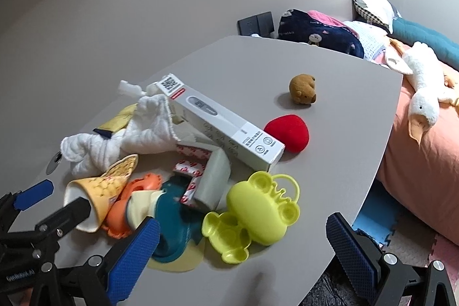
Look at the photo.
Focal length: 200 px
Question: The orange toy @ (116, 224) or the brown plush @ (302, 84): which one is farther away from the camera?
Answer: brown plush

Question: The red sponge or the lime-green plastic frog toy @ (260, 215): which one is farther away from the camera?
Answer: red sponge

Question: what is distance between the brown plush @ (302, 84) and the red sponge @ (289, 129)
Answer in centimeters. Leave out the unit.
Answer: 8.5

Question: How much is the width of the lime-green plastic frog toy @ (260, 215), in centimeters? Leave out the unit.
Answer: 5.3

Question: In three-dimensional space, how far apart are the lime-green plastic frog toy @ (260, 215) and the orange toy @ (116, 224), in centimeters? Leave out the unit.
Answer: 13.1

